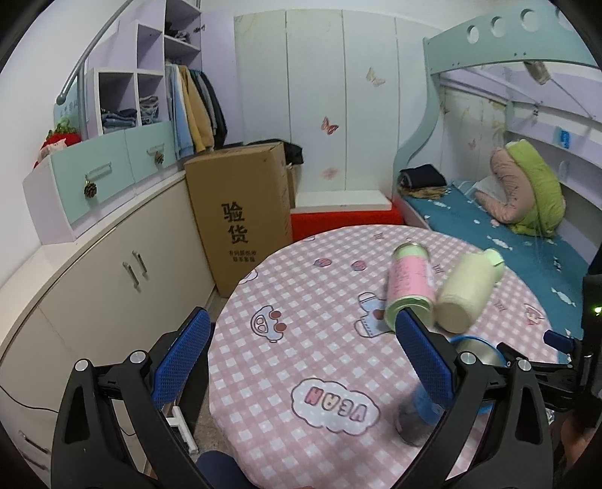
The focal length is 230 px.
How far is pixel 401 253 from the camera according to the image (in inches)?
12.95

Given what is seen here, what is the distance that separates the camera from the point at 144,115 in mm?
793

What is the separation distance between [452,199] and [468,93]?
0.933 m

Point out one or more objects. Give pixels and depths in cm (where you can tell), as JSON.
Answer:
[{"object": "round pink-checked table", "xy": [301, 312], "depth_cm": 32.5}, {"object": "green cap", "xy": [493, 257]}, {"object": "cardboard box", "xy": [240, 210], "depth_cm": 105.7}]

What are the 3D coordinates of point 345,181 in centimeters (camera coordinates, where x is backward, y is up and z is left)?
(-168.3, 47.4, -33.1)

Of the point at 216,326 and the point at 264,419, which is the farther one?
the point at 216,326

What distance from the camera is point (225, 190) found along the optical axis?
1.004 m

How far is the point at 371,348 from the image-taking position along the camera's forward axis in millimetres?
260

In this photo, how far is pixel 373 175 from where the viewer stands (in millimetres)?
1642

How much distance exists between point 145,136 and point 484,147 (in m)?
2.348

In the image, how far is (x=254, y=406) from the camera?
202 millimetres

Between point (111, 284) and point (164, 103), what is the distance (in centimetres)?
93.8

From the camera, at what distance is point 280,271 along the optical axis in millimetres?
413

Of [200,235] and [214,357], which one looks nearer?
[214,357]

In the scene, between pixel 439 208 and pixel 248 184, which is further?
pixel 439 208

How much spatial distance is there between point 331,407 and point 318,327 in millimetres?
116

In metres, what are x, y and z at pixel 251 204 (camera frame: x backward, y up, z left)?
(-1.040, 0.184, 0.226)

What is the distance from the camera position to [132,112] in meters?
0.669
